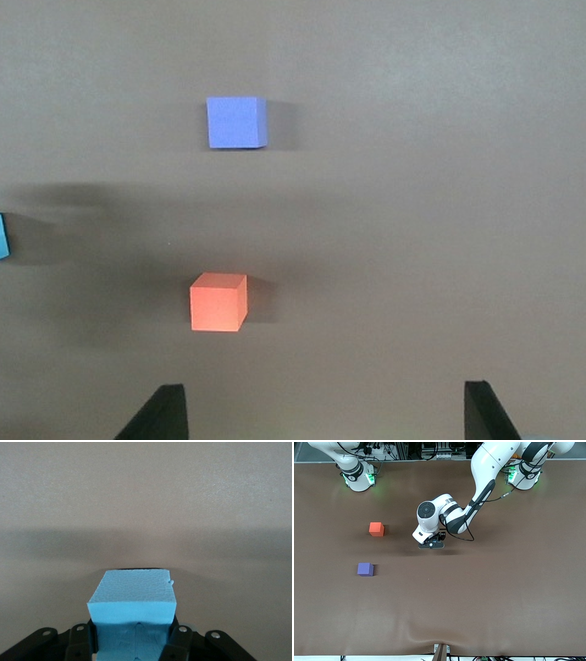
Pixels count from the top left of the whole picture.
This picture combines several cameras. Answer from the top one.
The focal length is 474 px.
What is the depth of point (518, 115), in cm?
61.8
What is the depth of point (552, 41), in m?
0.60
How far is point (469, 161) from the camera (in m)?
0.63
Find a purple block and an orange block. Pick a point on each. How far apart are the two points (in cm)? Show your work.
Purple block: at (235, 122), depth ≈ 56.5 cm
Orange block: at (220, 302), depth ≈ 61.1 cm
Difference across the image ≈ 22.5 cm
Depth difference = 61.1 − 56.5 = 4.6 cm
Straight-line distance = √(difference across the image² + depth difference²) = √(22.5² + 4.6²) = 23.0 cm
